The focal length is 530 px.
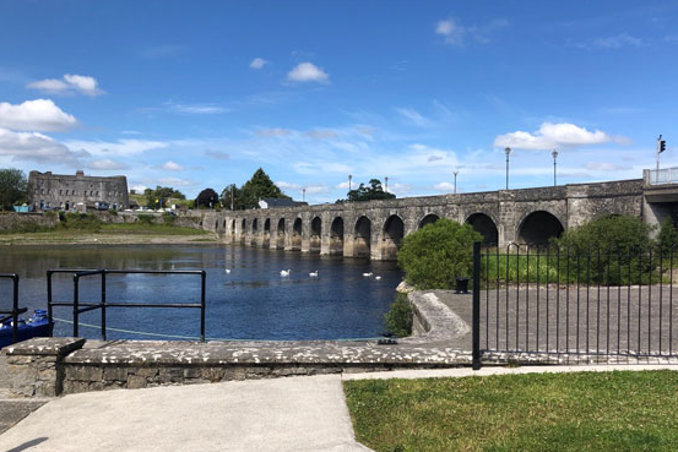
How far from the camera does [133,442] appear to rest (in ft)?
16.4

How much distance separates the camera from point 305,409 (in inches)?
221

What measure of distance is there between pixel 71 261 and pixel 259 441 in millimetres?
50240

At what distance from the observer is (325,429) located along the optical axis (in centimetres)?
509

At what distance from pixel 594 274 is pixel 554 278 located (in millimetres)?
1532

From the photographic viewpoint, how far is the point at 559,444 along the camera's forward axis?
4598 millimetres

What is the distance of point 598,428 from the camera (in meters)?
4.93

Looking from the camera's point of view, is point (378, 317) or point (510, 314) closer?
point (510, 314)

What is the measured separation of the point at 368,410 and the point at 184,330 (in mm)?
15753

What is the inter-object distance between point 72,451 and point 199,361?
6.49 feet

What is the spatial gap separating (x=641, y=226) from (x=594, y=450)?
22.4 meters

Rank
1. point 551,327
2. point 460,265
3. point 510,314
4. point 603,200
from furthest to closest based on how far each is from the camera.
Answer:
point 603,200 > point 460,265 > point 510,314 > point 551,327

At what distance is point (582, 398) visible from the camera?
5.74 metres

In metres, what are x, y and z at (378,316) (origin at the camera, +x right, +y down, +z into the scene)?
(1.70, 3.94, 23.07)

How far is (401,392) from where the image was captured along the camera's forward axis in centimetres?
602

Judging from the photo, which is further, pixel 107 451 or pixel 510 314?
pixel 510 314

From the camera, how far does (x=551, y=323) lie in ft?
36.1

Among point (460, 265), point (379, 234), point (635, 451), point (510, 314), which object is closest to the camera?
point (635, 451)

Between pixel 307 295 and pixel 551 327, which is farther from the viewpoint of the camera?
pixel 307 295

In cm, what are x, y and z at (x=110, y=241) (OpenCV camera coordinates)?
(-3403, 240, 7995)

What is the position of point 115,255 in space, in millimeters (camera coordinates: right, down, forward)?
(-24160, 3204, 57980)

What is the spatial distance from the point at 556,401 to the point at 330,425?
2.45m

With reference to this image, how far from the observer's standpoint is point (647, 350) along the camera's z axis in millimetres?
8191
